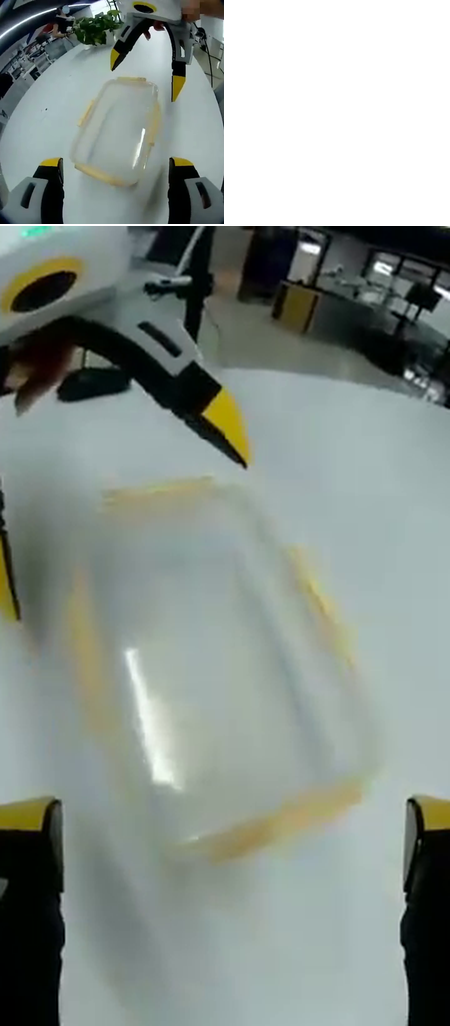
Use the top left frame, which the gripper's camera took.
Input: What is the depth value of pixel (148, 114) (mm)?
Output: Approx. 211 millimeters.
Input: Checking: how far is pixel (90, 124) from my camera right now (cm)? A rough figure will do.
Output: Approx. 24 centimeters.
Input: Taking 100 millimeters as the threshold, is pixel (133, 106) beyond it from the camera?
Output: Yes.
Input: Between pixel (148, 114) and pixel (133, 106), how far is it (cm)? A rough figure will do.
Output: Approx. 4 centimeters.
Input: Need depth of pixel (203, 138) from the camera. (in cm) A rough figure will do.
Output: Approx. 14 centimeters.
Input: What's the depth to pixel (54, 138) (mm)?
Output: Approx. 244 millimeters.
